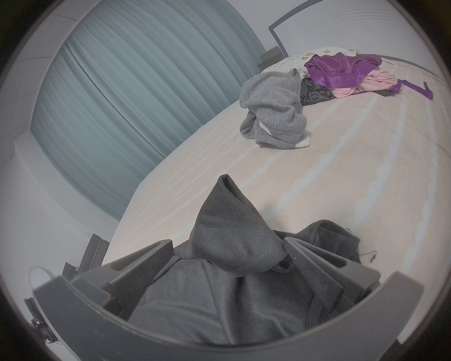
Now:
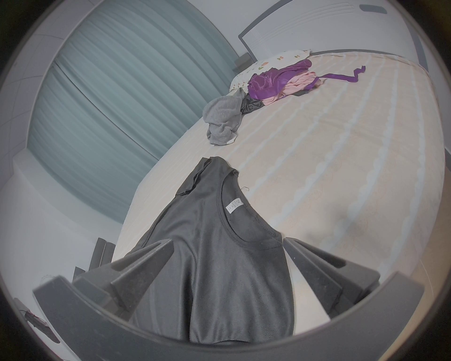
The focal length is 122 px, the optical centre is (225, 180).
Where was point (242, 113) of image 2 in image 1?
[302, 102]
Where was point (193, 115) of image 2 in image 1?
[210, 111]
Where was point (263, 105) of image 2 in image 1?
[333, 97]
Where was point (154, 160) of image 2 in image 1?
[160, 157]
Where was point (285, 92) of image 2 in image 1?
[363, 86]
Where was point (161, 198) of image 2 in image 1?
[158, 221]
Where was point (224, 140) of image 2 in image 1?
[293, 138]
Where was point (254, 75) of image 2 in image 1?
[316, 56]
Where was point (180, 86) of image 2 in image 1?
[198, 76]
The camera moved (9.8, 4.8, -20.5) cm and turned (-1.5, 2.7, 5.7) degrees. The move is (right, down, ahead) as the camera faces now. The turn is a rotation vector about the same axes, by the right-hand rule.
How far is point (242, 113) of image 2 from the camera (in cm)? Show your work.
In image 1: (302, 102)
Lens distortion: too large to triangulate
Estimated depth ≈ 47.5 cm
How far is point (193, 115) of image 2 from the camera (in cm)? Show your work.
In image 1: (210, 111)
Lens distortion: too large to triangulate
Estimated depth ≈ 138.2 cm
